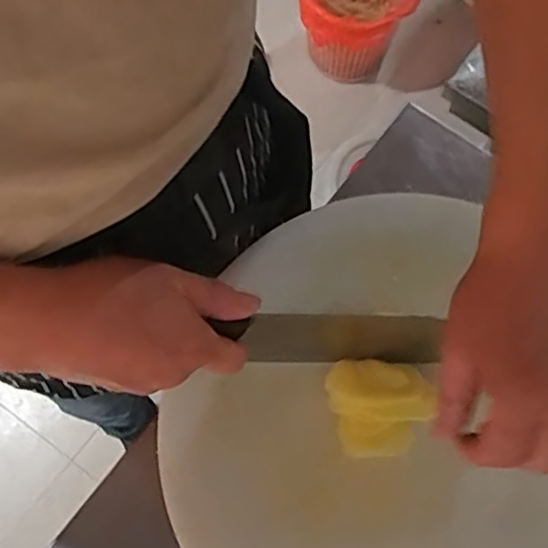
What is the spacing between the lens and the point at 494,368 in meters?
0.32

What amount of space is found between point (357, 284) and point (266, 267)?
7.5 cm

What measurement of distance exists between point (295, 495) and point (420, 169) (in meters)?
0.30

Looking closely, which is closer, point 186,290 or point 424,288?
point 186,290

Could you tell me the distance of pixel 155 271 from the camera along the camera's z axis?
372 millimetres

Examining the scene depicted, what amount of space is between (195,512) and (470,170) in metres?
0.36

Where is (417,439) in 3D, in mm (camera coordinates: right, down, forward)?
(102, 117, 441)

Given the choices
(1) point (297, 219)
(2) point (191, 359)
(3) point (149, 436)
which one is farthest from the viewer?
(1) point (297, 219)

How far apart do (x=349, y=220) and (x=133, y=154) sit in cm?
23.7

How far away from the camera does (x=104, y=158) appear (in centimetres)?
32.4

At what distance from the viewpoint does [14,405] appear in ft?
4.47

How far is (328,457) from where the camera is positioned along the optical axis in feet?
1.47

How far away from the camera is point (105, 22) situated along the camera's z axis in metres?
0.30

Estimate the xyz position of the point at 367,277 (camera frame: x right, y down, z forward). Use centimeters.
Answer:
(7.6, 0.4, 51.9)

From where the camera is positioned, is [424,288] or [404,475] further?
[424,288]

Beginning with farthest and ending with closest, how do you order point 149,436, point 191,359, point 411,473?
point 149,436
point 411,473
point 191,359

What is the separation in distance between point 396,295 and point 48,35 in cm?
31.5

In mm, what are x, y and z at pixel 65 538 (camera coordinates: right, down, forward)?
(-150, 192, 458)

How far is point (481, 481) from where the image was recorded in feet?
1.41

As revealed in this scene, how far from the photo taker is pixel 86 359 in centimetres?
34.2

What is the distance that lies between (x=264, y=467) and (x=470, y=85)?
46.3cm

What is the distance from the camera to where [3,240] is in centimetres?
33.5
